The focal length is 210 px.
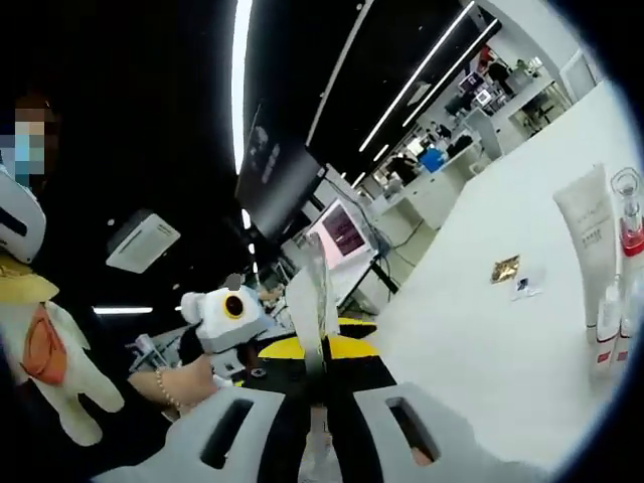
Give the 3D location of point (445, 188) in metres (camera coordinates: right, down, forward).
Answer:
(1.569, -0.667, 2.261)

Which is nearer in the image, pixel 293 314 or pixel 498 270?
pixel 293 314

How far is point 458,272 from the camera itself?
448 millimetres

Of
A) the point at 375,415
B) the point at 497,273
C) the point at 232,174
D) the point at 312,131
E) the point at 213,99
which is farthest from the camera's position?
the point at 312,131

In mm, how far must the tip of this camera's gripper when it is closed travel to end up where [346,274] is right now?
693

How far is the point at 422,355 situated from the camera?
323 millimetres

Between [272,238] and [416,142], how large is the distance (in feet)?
17.293

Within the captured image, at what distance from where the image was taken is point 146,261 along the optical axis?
7.797ft

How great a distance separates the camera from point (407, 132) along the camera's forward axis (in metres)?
4.804

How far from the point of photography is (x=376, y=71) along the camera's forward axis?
2.838 m

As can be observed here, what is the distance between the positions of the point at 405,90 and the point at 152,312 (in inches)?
316.13

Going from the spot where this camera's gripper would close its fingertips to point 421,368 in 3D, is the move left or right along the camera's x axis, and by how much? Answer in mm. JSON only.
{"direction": "right", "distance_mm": 167}

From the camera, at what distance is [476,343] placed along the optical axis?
23.8 centimetres

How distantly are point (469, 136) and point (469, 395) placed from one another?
102.30 inches

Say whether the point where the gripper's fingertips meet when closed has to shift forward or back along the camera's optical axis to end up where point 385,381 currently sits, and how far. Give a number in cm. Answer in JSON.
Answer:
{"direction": "back", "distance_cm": 6.4}

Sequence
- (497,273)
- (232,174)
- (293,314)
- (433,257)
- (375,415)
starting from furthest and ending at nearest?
(232,174)
(433,257)
(497,273)
(293,314)
(375,415)

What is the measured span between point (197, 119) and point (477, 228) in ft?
8.241

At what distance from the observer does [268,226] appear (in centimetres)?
101.5

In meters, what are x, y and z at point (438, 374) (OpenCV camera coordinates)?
(0.189, 0.211, 0.251)

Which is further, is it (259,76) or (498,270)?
(259,76)

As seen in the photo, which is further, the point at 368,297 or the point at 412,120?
the point at 412,120

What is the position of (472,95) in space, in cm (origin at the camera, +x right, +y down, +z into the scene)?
(340.9, -327.3, 292.8)

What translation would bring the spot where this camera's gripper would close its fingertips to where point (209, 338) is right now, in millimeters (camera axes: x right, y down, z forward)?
(-120, 41, 50)

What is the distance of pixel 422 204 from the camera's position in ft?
8.964

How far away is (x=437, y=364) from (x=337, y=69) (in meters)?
3.192

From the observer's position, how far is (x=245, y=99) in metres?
1.681

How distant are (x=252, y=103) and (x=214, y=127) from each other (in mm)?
553
